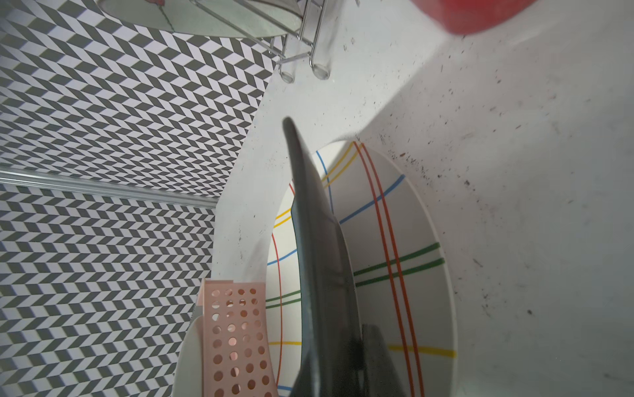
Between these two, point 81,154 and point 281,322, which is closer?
point 281,322

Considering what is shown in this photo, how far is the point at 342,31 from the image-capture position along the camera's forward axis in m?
0.230

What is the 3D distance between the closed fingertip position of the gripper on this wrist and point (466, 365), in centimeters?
7.4

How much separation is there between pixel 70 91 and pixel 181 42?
25.0cm

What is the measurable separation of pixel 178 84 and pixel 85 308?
592 mm

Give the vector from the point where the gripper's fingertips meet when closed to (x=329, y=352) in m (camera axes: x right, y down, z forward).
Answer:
(-0.001, -0.014, -0.036)

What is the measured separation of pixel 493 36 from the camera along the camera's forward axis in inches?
4.56

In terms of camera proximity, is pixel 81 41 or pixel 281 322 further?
pixel 81 41

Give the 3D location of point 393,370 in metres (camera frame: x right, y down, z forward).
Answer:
(0.018, 0.044, 0.063)

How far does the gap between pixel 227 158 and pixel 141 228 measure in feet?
1.141

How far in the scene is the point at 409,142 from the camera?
14.8cm

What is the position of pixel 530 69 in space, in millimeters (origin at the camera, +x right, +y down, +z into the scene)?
(93, -59, 103)

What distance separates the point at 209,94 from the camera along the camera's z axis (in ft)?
1.546

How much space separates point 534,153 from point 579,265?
0.046 meters

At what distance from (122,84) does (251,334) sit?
0.501 m

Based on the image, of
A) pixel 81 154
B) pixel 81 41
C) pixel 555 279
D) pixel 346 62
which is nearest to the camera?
pixel 555 279

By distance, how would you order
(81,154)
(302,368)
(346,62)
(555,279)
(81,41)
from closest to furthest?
(302,368) < (555,279) < (346,62) < (81,41) < (81,154)

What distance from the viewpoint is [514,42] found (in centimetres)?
10.8

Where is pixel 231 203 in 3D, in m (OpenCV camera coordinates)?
(-0.262, -0.003, 0.597)

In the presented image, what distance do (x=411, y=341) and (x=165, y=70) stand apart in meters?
0.551

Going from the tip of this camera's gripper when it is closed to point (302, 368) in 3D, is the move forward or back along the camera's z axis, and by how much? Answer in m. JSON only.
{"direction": "back", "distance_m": 0.029}

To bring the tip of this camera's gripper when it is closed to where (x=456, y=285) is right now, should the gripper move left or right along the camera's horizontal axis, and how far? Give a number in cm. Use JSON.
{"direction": "right", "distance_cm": 6.7}

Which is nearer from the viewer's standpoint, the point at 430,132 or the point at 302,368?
the point at 302,368

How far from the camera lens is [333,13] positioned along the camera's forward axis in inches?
9.68

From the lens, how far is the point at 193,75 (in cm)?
43.1

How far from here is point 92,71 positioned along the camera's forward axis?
40.0 centimetres

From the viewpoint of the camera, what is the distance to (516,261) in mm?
100
